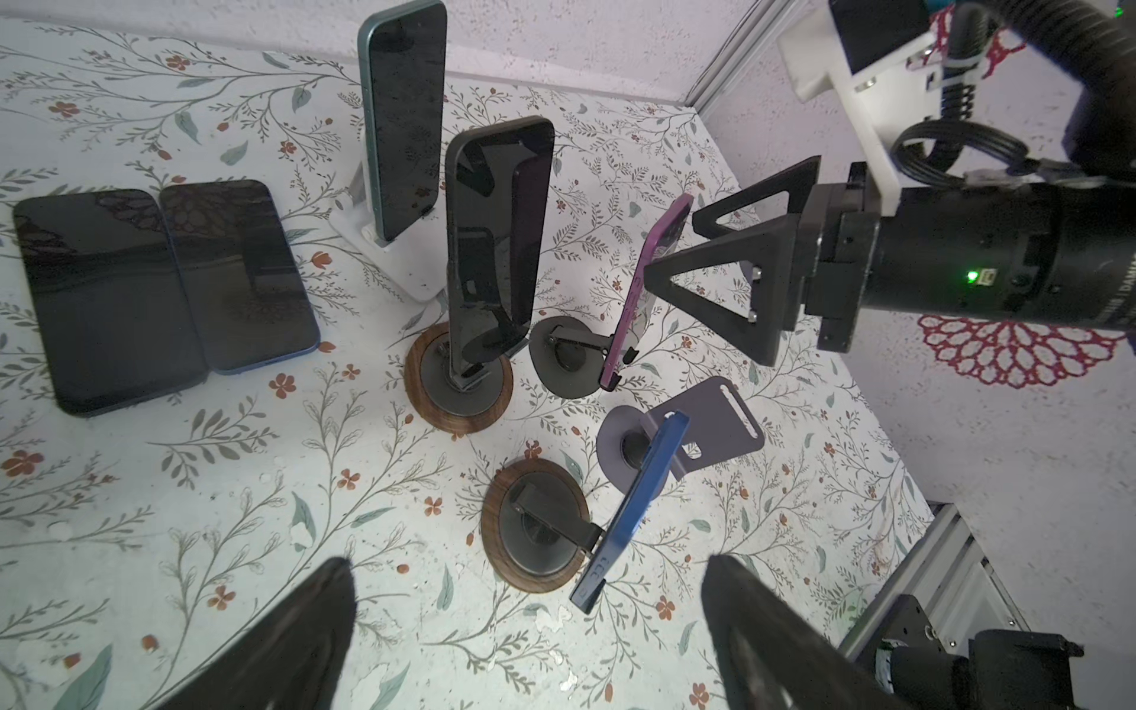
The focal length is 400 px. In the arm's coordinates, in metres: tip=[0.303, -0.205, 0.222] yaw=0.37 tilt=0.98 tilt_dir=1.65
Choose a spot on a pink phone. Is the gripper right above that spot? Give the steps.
Pink phone: pixel (664, 235)
Where the gripper would land: (404, 568)
Offset right in the image ~ 0.111 m
Offset up in the image ~ 0.175 m
Image right, in the arm's axes = (cos(yaw), sin(yaw)) = (cos(0.37), sin(0.37)) = (0.932, 0.362)
Image up, in the arm's axes = (-sin(yaw), cos(yaw)) = (-0.362, 0.932)
Move = offset right * image right + offset up * image up = 0.111 * (0.932, 0.362) + 0.175 * (-0.362, 0.932) = (0.040, 0.203) m
New position = tip + move = (0.303, -0.205) + (0.040, 0.203) = (0.343, -0.002) m
Length of the move = sqrt(0.040**2 + 0.203**2) = 0.207 m
Lined up (within 0.02 m)? 0.207 >= 0.02, so no
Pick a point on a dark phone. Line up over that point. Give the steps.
Dark phone: pixel (112, 309)
Where the gripper would land: (404, 568)
Offset right in the image ~ -0.203 m
Offset up in the image ~ 0.143 m
Image right, in the arm's axes = (cos(yaw), sin(yaw)) = (cos(0.37), sin(0.37)) = (0.932, 0.362)
Image up, in the arm's axes = (-sin(yaw), cos(yaw)) = (-0.362, 0.932)
Move = offset right * image right + offset up * image up = -0.203 * (0.932, 0.362) + 0.143 * (-0.362, 0.932) = (-0.241, 0.060) m
New position = tip + move = (0.303, -0.205) + (-0.241, 0.060) = (0.062, -0.145) m
Length of the move = sqrt((-0.241)**2 + 0.060**2) = 0.248 m
Lined up to begin with (within 0.02 m)? 0.248 >= 0.02, so no
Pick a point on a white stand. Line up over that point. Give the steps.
White stand: pixel (412, 260)
Where the gripper would land: (404, 568)
Offset right in the image ~ -0.026 m, ignoring height (the point only appears right of the landing spot because of the viewpoint)
Offset up in the image ~ 0.232 m
Image right, in the arm's axes = (cos(yaw), sin(yaw)) = (cos(0.37), sin(0.37)) = (0.932, 0.362)
Image up, in the arm's axes = (-sin(yaw), cos(yaw)) = (-0.362, 0.932)
Move = offset right * image right + offset up * image up = -0.026 * (0.932, 0.362) + 0.232 * (-0.362, 0.932) = (-0.108, 0.207) m
New position = tip + move = (0.303, -0.205) + (-0.108, 0.207) = (0.195, 0.002) m
Length of the move = sqrt((-0.108)**2 + 0.207**2) = 0.233 m
Lined up to begin with (within 0.02 m)? 0.233 >= 0.02, so no
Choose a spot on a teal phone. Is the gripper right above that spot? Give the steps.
Teal phone: pixel (400, 33)
Where the gripper would land: (404, 568)
Offset right in the image ~ -0.058 m
Offset up in the image ~ 0.256 m
Image right, in the arm's axes = (cos(yaw), sin(yaw)) = (cos(0.37), sin(0.37)) = (0.932, 0.362)
Image up, in the arm's axes = (-sin(yaw), cos(yaw)) = (-0.362, 0.932)
Move = offset right * image right + offset up * image up = -0.058 * (0.932, 0.362) + 0.256 * (-0.362, 0.932) = (-0.147, 0.218) m
New position = tip + move = (0.303, -0.205) + (-0.147, 0.218) = (0.156, 0.013) m
Length of the move = sqrt((-0.147)**2 + 0.218**2) = 0.263 m
Lined up (within 0.02 m)? 0.263 >= 0.02, so no
